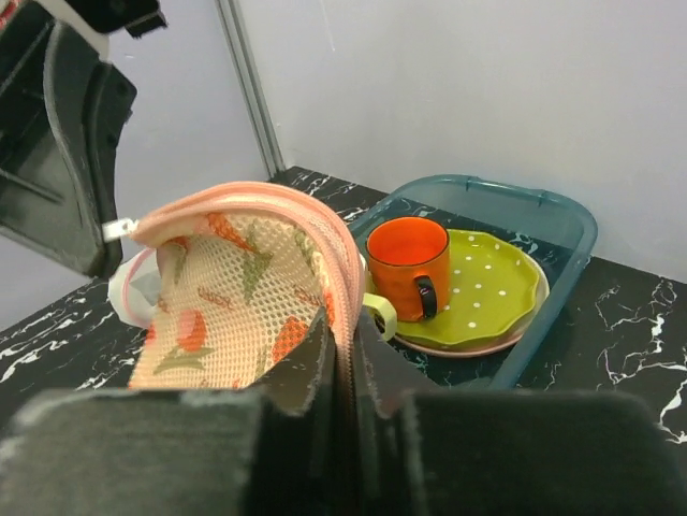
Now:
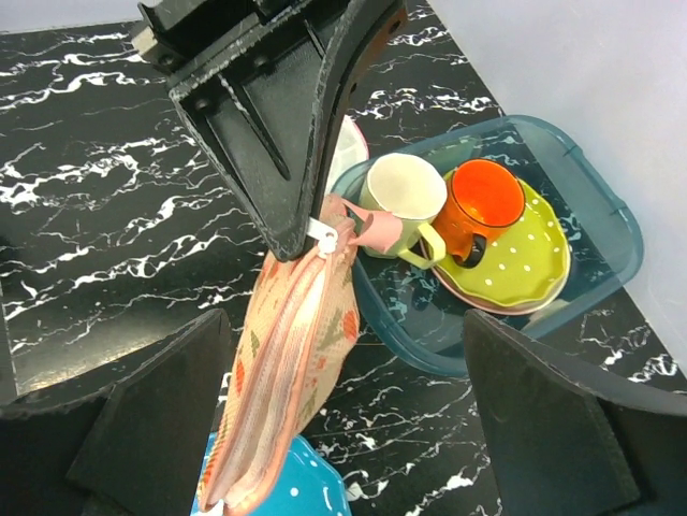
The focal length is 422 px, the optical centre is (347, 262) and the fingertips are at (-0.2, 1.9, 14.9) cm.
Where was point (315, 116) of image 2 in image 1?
[58, 140]
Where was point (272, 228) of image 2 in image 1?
[64, 248]
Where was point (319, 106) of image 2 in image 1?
[59, 132]
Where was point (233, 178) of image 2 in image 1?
[10, 230]
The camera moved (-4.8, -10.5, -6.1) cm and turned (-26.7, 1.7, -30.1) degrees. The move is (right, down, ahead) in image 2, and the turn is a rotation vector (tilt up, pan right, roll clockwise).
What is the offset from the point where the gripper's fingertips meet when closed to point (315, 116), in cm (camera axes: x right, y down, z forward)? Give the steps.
Same point in image 1: (58, 140)
Lens distortion: small
Without the rotation = (58, 140) rotated by (26.7, -1.7, 30.1) degrees = (120, -353)
Disparity in y = -353 - 116 = -469 px
Pixels from centre = -353 - 262 = -615 px
Depth = (focal length × move down - pixels from centre × move ahead) / disparity = (422 × (-10.5) - (-615) × (-6.1)) / (-469) = (-4431 - 3751.5) / (-469) = -8182.5 / (-469) = 17.4 cm
Right of the camera = (x - centre x) × depth / focal length = (315 - 347) × 17.4 / 422 = -1.3 cm
Down from the camera = (y - centre y) × depth / focal length = (116 - 262) × 17.4 / 422 = -6.0 cm
From the fingertips = (right, down, depth) - fingertips = (-1.3, -6.0, 17.4) - (-0.2, 1.9, 14.9) = (-1.1, -7.9, 2.5) cm
Between the fingers? no
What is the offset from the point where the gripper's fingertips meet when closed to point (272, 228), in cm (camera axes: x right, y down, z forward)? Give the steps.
Same point in image 1: (64, 248)
Lens distortion: small
Without the rotation = (64, 248) rotated by (26.7, -1.7, 30.1) degrees = (91, -158)
Disparity in y = -158 - 228 = -386 px
Pixels from centre = -158 - 262 = -420 px
Depth = (focal length × move down - pixels from centre × move ahead) / disparity = (422 × (-10.5) - (-420) × (-6.1)) / (-386) = (-4431 - 2562) / (-386) = -6993 / (-386) = 18.1 cm
Right of the camera = (x - centre x) × depth / focal length = (272 - 347) × 18.1 / 422 = -3.2 cm
Down from the camera = (y - centre y) × depth / focal length = (228 - 262) × 18.1 / 422 = -1.5 cm
From the fingertips = (right, down, depth) - fingertips = (-3.2, -1.5, 18.1) - (-0.2, 1.9, 14.9) = (-3.0, -3.4, 3.2) cm
Between the fingers? no
